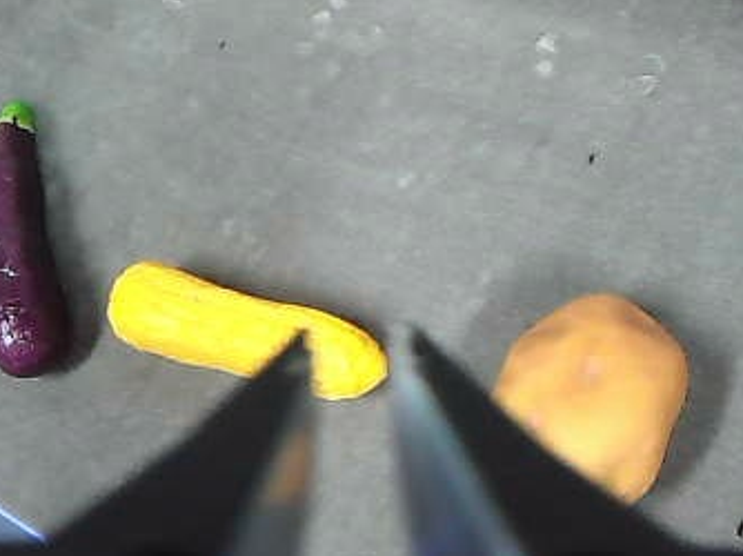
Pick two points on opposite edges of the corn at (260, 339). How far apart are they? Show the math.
Physical size ≈ 13.1 cm
Edges: (109, 295), (384, 375)
Size in pixels = √((384 - 109)² + (375 - 295)²) = 286 px
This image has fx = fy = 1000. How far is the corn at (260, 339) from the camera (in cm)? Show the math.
Depth = focal length × physical size / size in pixels = 1000 × 13.1 / 286 = 45.8 cm
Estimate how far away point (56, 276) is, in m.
0.495
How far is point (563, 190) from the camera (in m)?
0.456
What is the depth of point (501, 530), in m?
0.082
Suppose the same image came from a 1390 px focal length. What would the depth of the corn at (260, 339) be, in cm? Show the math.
Depth = focal length × physical size / size in pixels = 1390 × 13.1 / 286 = 63.7 cm
